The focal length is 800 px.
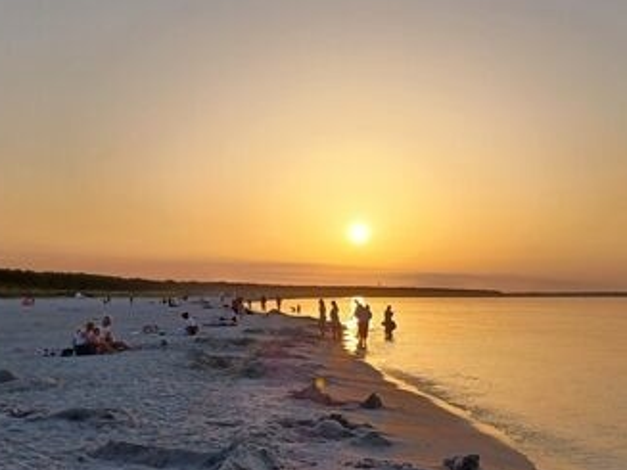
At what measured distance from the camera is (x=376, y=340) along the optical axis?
2206 inches

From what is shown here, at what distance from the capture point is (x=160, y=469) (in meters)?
10.6

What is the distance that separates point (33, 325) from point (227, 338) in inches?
490

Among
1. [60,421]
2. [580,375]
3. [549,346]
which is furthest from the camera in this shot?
[549,346]

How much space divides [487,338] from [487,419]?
37.8 meters

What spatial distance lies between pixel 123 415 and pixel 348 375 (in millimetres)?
14694

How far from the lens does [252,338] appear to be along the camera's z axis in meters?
39.4

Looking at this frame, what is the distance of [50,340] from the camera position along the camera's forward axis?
3328 cm

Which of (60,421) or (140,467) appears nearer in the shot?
(140,467)

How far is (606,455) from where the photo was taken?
15.4 meters

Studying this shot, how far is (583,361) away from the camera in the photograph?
1482 inches

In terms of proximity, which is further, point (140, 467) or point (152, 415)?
point (152, 415)

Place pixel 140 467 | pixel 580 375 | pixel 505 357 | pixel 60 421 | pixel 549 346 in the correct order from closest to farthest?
pixel 140 467, pixel 60 421, pixel 580 375, pixel 505 357, pixel 549 346

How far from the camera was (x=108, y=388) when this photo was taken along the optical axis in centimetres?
1816

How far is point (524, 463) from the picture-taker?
13.7 metres

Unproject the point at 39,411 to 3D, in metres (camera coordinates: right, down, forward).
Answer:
(-4.92, 3.19, 14.31)

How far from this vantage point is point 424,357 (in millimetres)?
40512

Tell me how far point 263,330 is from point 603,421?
3034 cm

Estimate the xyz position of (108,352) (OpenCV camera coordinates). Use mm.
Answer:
(-6966, 4020, 27210)

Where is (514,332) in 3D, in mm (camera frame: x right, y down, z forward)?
(16666, 8145, 65215)

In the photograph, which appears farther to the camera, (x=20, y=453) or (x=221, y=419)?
(x=221, y=419)

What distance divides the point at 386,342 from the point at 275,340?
15.3 m

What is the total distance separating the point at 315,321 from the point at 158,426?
59882 mm
